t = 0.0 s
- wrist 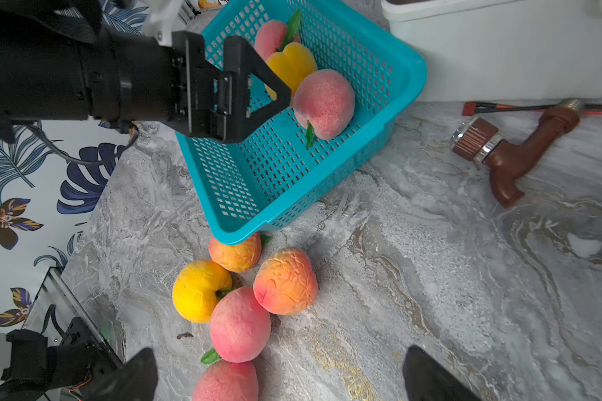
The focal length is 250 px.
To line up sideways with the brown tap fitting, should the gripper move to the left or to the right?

right

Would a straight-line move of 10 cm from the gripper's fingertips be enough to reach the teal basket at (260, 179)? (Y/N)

N

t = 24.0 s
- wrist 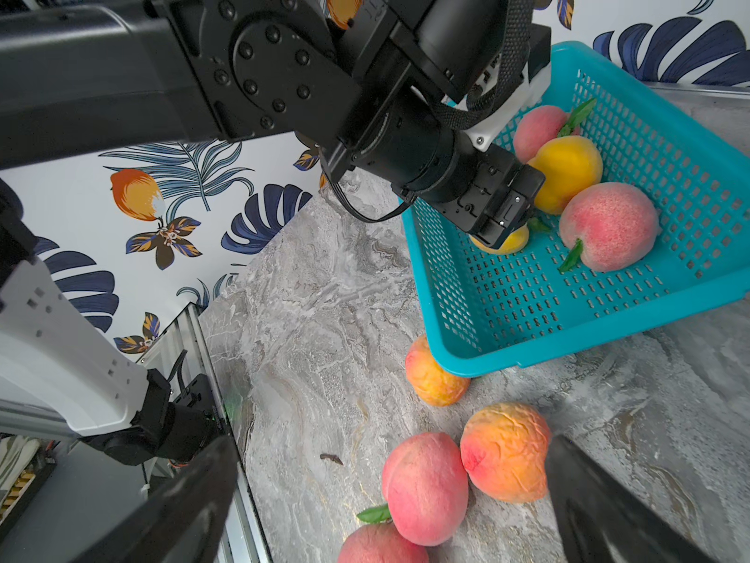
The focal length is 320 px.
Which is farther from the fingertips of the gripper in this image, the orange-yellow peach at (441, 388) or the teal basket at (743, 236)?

the teal basket

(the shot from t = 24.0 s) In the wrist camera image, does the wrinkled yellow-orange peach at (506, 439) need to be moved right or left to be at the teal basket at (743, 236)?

right

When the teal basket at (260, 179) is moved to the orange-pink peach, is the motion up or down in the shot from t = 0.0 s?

down

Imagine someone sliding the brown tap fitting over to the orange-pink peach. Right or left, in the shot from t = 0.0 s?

left

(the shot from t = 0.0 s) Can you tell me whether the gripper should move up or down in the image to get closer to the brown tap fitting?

up

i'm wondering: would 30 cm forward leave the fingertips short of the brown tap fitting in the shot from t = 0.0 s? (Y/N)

N

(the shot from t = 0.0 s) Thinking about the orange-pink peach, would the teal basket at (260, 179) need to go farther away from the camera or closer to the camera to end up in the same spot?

closer

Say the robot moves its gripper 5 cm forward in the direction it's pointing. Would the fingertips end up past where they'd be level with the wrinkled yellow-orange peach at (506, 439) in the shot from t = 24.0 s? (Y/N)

N

